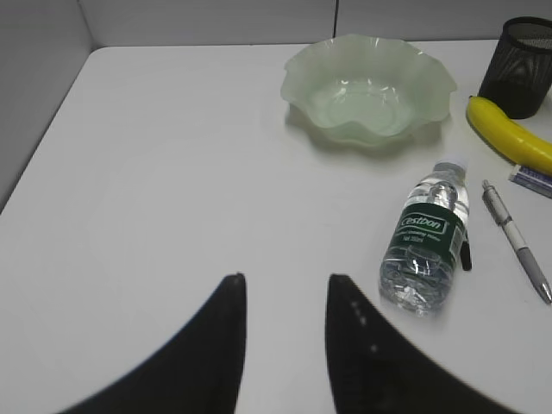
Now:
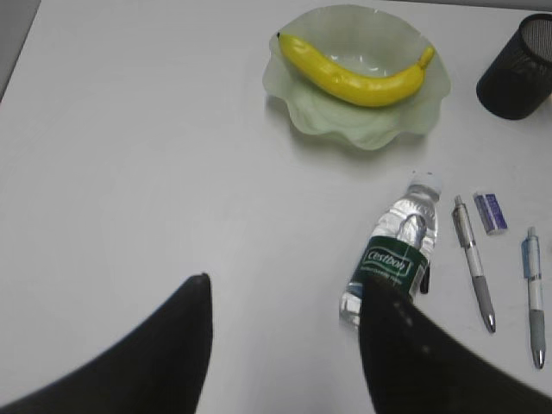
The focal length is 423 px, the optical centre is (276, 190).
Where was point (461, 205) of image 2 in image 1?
[490, 187]
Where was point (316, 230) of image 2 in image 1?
[344, 219]
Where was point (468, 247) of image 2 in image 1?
[505, 223]
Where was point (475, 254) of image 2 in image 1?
[514, 229]
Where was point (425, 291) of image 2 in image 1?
[468, 268]
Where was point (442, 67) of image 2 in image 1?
[445, 72]
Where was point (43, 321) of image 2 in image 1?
[69, 313]
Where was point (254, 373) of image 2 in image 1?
[294, 354]
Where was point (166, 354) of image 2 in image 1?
on the gripper
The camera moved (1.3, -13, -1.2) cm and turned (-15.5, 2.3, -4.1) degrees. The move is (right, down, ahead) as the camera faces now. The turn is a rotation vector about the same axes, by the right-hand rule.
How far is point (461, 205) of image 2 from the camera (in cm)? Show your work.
Same point in image 1: (490, 187)
Lens distortion: small
With the camera's turn undone = (490, 187) rotated by (15.5, -2.3, 4.1) degrees = (480, 86)
Shift in y = 86 − 205 = -119 px
Pixels from centre = 86 − 190 = -104 px
Depth = (focal length × move down − pixels from centre × move ahead) / shift = (423 × (-13) − (-104) × (-1.2)) / (-119) = (-5499 − 124.8) / (-119) = -5623.8 / (-119) = 47.3 cm
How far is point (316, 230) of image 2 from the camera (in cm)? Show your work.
Same point in image 1: (344, 219)
Lens distortion: small
With the camera's turn undone = (344, 219) rotated by (15.5, -2.3, 4.1) degrees = (329, 108)
Shift in y = 108 − 230 = -122 px
Pixels from centre = 108 − 190 = -82 px
Depth = (focal length × move down − pixels from centre × move ahead) / shift = (423 × (-13) − (-82) × (-1.2)) / (-122) = (-5499 − 98.4) / (-122) = -5597.4 / (-122) = 45.9 cm
